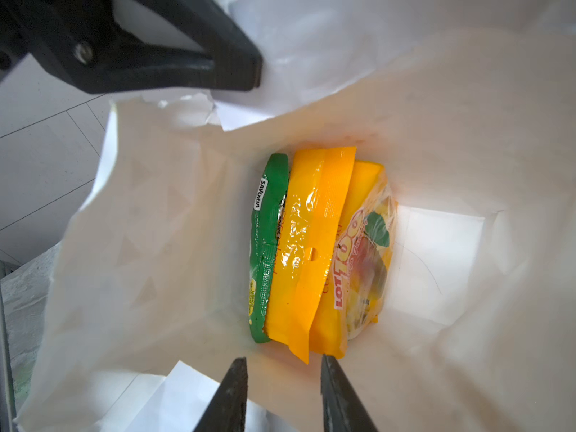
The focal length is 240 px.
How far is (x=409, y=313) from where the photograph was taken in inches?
10.01

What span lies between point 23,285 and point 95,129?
30.7cm

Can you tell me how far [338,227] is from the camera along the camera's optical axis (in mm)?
160

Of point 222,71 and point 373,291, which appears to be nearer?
point 222,71

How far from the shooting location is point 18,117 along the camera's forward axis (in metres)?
0.428

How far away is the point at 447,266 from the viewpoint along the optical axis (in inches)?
9.87

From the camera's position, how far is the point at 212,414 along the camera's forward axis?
62 millimetres

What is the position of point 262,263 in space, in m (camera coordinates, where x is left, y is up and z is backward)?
(0.018, -0.032, -0.168)

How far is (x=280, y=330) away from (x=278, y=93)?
0.134 metres

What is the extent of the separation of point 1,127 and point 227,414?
626mm

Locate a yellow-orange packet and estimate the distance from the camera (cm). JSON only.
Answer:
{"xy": [309, 243], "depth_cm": 15.7}

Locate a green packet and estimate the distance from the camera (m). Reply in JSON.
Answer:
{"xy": [268, 243], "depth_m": 0.168}

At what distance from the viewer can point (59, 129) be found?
474 mm

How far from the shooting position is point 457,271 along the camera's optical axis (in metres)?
0.244

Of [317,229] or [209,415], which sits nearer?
[209,415]

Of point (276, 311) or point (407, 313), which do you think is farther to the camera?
point (407, 313)

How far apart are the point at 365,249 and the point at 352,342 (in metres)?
0.083

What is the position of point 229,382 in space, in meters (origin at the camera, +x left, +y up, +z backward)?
(0.019, -0.050, -0.074)

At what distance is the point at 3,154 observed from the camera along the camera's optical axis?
1.403ft
